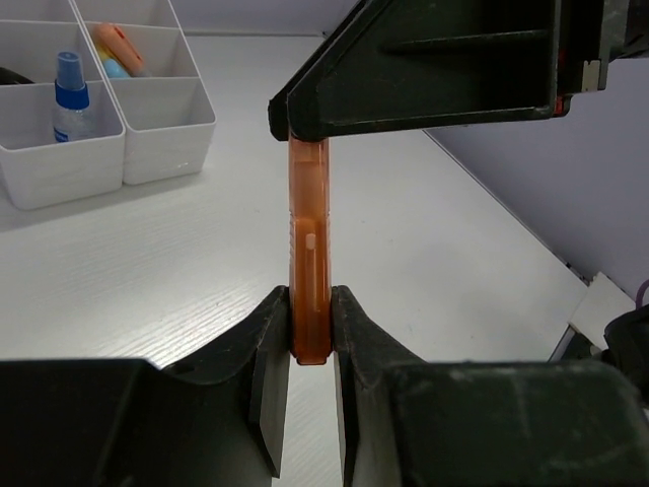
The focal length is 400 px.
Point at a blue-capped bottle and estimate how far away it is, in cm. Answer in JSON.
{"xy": [73, 114], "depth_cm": 31.1}
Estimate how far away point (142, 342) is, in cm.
31.5
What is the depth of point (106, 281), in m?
0.333
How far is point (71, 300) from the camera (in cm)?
31.2
